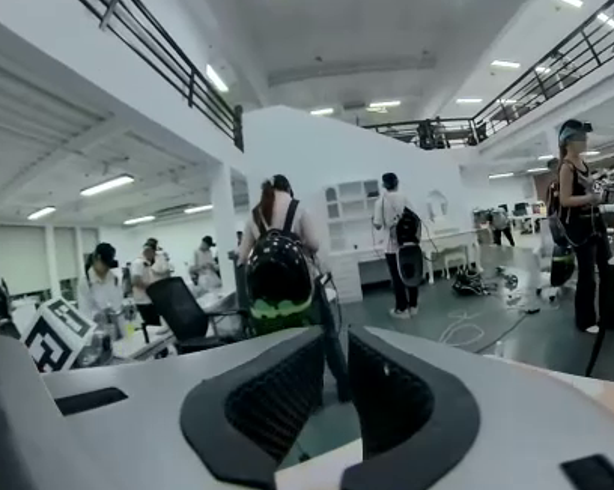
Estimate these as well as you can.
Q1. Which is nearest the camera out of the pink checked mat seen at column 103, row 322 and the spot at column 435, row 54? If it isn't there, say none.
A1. none

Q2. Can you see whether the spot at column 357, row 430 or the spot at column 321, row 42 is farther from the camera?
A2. Comparing the spot at column 321, row 42 and the spot at column 357, row 430, the more distant object is the spot at column 321, row 42.

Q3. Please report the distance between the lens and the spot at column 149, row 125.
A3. The distance from the camera to the spot at column 149, row 125 is 5.8 feet.

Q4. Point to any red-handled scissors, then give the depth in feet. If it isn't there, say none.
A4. none

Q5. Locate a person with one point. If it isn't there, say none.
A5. column 277, row 205

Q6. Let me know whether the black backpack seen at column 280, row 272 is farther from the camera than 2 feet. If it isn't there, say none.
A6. yes

